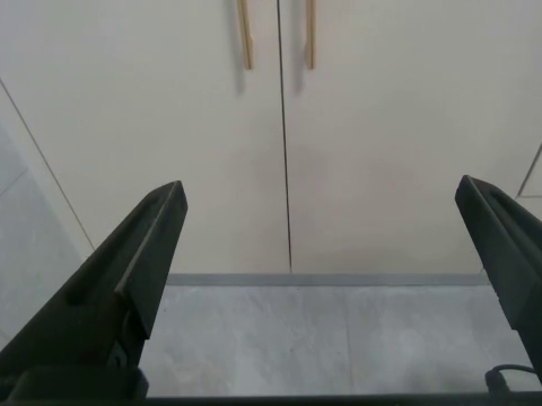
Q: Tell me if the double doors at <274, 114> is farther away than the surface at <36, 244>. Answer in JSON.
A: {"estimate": false}
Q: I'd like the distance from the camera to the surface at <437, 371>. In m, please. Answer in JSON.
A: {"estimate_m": 0.665}
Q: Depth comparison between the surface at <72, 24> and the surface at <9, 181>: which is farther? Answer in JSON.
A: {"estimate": "surface at <9, 181>"}
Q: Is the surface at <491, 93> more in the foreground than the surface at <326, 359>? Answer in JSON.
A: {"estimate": true}
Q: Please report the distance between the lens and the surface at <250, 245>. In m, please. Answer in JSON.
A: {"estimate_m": 0.701}
